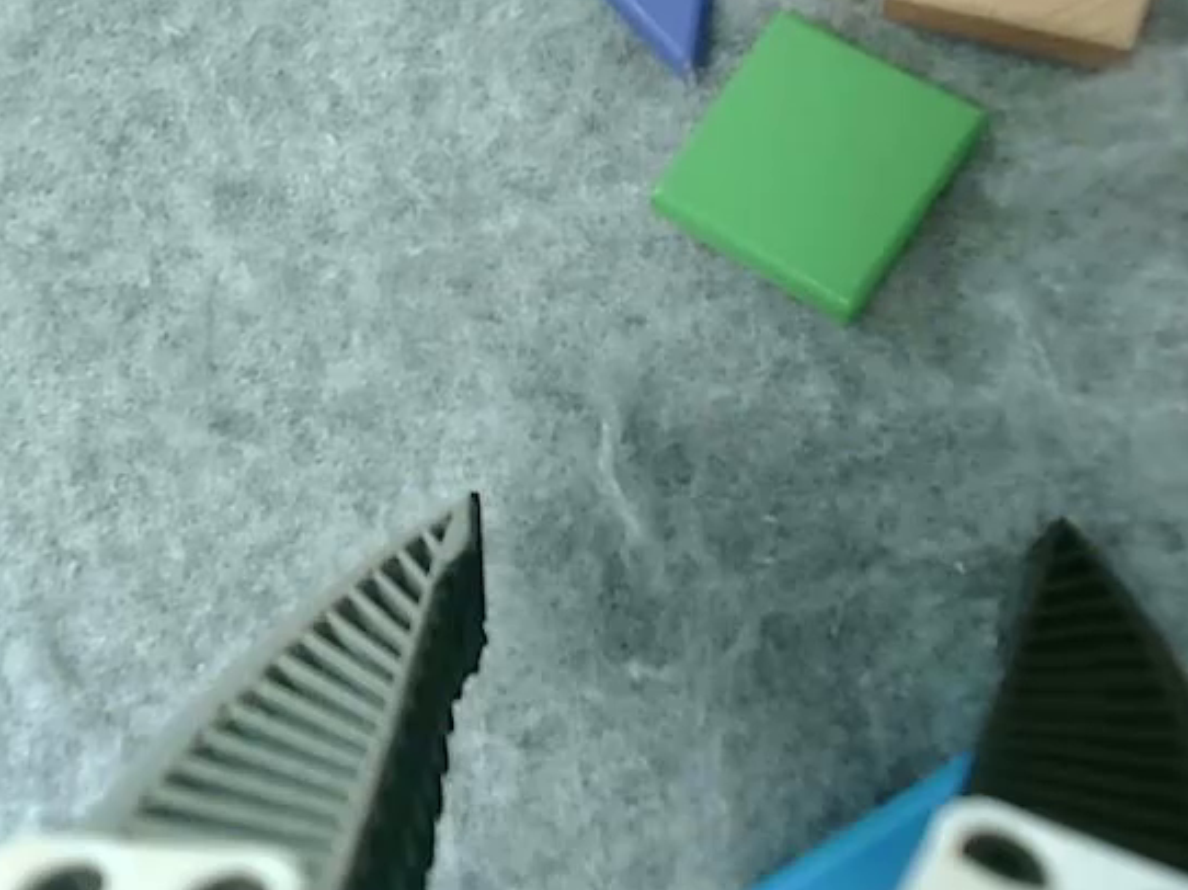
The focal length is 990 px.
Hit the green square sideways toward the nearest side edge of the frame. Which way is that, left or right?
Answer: right
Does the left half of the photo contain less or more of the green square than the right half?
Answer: less
